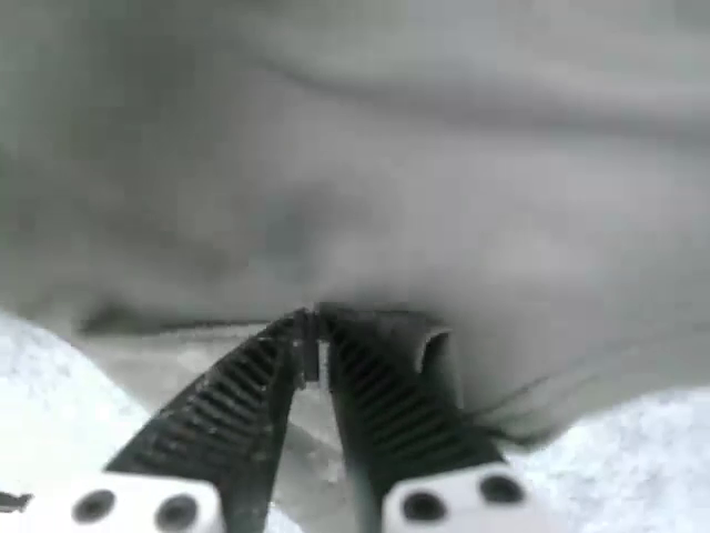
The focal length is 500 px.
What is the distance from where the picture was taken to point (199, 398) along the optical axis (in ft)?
0.321

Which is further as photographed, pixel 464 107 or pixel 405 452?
pixel 464 107

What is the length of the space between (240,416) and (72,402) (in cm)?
11.6

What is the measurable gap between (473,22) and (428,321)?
0.073 meters

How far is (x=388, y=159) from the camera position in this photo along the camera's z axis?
0.119 metres

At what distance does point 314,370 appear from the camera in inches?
4.84

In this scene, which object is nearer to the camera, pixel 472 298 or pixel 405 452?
pixel 405 452

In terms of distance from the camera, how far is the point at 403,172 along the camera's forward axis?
12.1 cm

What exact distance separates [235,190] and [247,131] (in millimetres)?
16

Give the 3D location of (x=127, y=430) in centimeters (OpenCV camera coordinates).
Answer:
(-8.1, 6.3, 18.4)

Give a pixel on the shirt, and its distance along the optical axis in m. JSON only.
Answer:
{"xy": [388, 222], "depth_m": 0.126}

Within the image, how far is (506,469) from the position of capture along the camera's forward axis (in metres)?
0.080

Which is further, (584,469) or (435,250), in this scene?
(584,469)

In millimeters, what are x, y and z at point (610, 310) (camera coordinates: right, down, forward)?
(68, 13, 131)

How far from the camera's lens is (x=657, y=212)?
0.384 feet

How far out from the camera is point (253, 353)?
11.2cm

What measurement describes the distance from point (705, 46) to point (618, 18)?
1.8 cm

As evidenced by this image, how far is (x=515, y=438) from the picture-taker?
0.154 meters
